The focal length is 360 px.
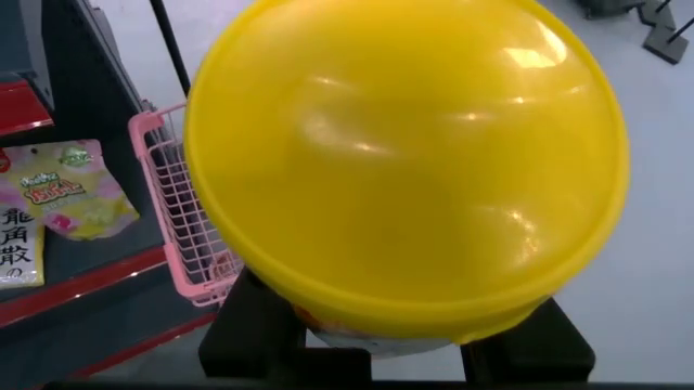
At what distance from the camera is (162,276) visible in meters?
1.001

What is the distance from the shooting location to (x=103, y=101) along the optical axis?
0.699 meters

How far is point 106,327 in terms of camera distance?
94.0cm

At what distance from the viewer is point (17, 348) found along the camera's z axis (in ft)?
2.940

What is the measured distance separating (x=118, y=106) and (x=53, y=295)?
37.0 cm

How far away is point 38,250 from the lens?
0.622 meters

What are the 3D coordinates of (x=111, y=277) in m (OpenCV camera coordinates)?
(-0.432, 0.148, 0.660)

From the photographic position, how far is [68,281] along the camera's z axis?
62.7 cm

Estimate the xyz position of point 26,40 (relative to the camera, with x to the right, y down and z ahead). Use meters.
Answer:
(-0.290, -0.143, 0.327)

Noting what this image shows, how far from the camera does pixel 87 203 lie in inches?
23.25

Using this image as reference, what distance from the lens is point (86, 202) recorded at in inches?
23.14

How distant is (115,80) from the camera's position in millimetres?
676

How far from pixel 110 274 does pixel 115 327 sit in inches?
15.32

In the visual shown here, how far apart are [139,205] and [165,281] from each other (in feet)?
1.264

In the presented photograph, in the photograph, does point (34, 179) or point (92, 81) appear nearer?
point (34, 179)

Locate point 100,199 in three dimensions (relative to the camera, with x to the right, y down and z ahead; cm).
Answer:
(-40.7, 0.3, 59.3)

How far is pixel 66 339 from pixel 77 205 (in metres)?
0.553

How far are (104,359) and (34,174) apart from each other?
60.9cm

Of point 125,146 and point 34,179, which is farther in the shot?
point 125,146

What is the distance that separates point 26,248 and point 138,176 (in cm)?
21.4
